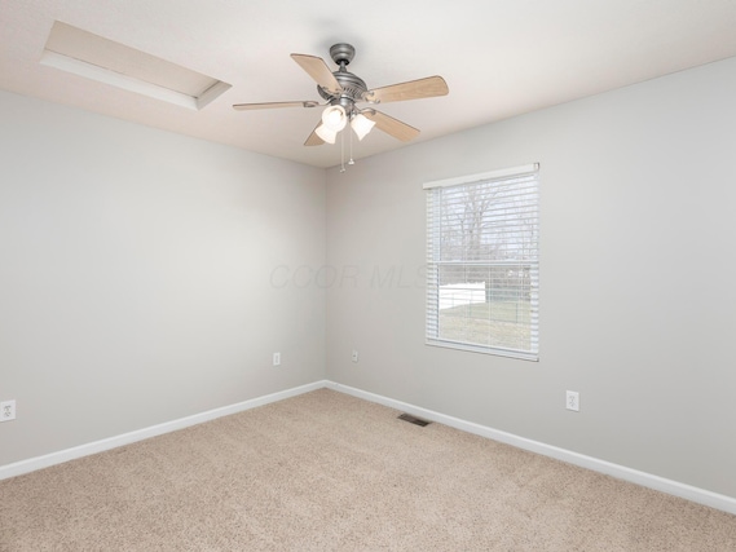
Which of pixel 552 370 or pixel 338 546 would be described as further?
pixel 552 370

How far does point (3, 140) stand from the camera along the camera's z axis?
2421 mm

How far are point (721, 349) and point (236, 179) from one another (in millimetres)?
3669

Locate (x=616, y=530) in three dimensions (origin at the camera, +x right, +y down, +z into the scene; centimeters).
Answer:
(124, 128, 208)

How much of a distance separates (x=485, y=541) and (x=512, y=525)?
214 millimetres

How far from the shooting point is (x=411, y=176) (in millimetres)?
3670

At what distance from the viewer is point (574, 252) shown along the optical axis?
9.08 feet

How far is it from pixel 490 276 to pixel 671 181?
1.25 meters

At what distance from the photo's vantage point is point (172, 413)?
10.6ft

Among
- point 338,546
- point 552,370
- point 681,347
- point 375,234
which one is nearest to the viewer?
point 338,546

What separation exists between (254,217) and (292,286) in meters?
0.82

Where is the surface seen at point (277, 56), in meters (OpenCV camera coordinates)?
(-0.48, -1.16, 2.10)

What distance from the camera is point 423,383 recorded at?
11.8ft

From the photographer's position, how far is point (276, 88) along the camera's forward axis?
2.46 meters

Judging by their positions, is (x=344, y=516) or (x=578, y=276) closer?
(x=344, y=516)

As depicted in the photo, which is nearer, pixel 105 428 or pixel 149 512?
pixel 149 512

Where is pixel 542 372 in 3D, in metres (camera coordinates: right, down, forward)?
(1.23, 0.69, 2.91)

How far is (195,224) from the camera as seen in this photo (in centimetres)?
338

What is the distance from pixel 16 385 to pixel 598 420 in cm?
375

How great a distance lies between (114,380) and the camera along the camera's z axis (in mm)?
2916

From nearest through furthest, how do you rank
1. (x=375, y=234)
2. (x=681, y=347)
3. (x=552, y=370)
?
(x=681, y=347), (x=552, y=370), (x=375, y=234)

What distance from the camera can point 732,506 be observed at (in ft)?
7.33

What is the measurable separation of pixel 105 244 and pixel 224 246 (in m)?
0.95
